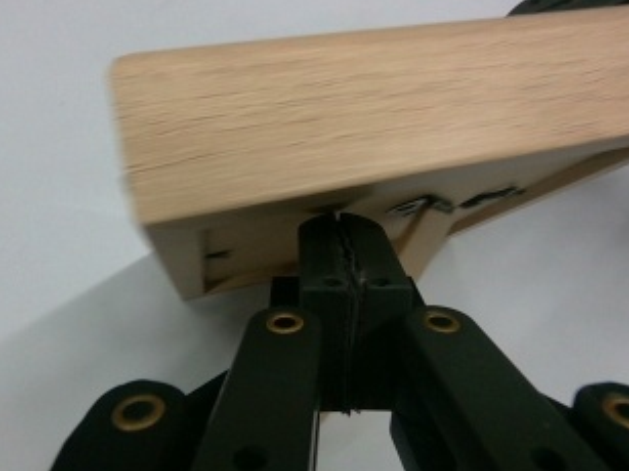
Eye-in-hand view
How far back from the lens is the surface at (529, 50)? Measure in centimeters.
Answer:
8.1 cm.
How far does the camera sit from the surface at (279, 320)? Measure in centimeters.
Answer:
7.0 cm.
How far into the scene is the surface at (488, 41), counting from the camera? Measure in centimeters.
Answer:
7.9 cm.
Is the surface at (238, 37) less than 53 cm from the camera? Yes or no?
Answer:
Yes.
Where along the depth axis is the surface at (289, 125), counting from the camera? Measure in centimeters.
Answer:
6.6 cm.
In this image, is the surface at (373, 392) over 3.9 cm away from the camera? Yes or no?
Answer:
Yes.
Estimate the true distance between the surface at (289, 125) and the surface at (619, 187). Measure in centimeters.
Answer:
23.9 cm.
